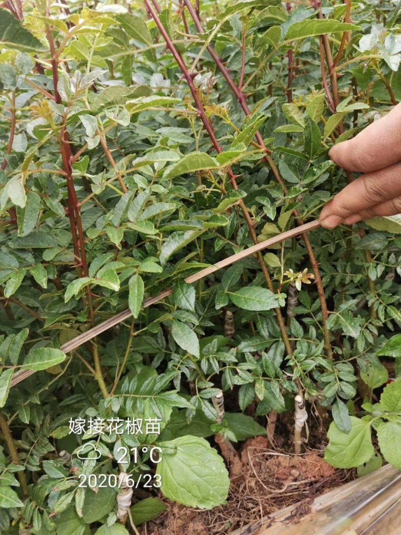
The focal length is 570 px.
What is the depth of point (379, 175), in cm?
62.8
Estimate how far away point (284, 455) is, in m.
0.771
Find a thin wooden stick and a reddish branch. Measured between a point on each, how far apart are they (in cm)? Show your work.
Thin wooden stick: pixel (169, 292), depth ~ 66.7 cm
Reddish branch: pixel (70, 179), depth ~ 59.5 cm
Difference in the image plane ~ 15.6 cm
Depth difference = 66.7 - 59.5 = 7.2 cm
Total distance = sqrt(difference in the image plane**2 + depth difference**2) = sqrt(15.6**2 + 7.2**2) = 17.2 cm
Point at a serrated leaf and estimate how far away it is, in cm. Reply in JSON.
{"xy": [193, 473], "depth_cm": 67.2}
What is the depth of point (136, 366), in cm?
73.0
